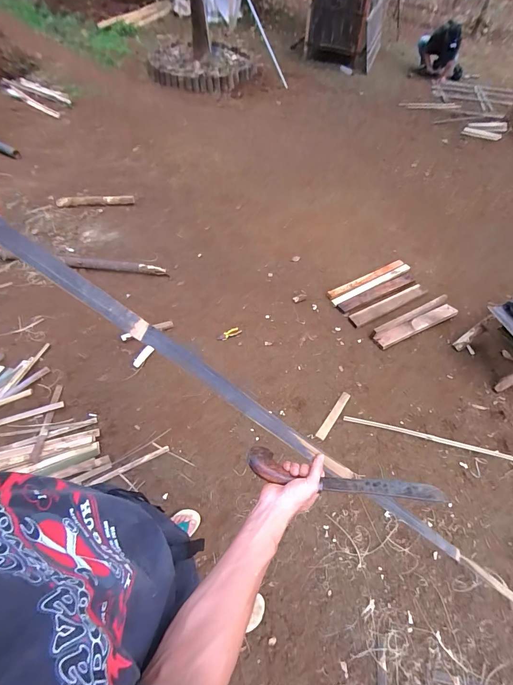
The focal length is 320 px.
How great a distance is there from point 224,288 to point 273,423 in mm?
1810

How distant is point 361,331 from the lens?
2070mm

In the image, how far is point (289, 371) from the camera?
185.8cm

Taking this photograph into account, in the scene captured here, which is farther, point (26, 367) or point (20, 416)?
point (26, 367)

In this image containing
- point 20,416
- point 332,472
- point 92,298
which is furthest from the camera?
point 20,416

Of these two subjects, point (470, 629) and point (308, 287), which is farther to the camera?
point (308, 287)

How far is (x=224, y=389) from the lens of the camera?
19.25 inches

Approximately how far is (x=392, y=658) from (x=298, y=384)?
1166 millimetres

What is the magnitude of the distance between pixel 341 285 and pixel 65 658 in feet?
7.601

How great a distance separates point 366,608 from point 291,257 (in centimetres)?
220.0

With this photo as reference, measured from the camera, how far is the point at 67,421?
1.557 m

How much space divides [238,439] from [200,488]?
28.7cm

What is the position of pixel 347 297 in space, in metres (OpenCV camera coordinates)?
(0.648, -0.311, 2.246)

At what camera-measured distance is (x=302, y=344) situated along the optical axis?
1.979m

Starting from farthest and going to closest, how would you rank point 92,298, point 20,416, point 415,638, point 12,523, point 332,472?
point 20,416 > point 415,638 > point 332,472 > point 92,298 > point 12,523

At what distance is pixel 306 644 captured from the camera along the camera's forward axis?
1093 mm

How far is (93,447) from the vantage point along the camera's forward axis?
149.5 cm

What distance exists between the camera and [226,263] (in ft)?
7.867

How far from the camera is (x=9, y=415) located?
1.523 meters

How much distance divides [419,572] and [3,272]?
286.2 cm

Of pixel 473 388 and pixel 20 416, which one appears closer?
pixel 20 416

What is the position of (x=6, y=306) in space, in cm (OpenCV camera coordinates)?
(-150.4, -21.2, 206.0)

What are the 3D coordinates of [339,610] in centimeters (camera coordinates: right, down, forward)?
(31.3, 99.8, 115.7)
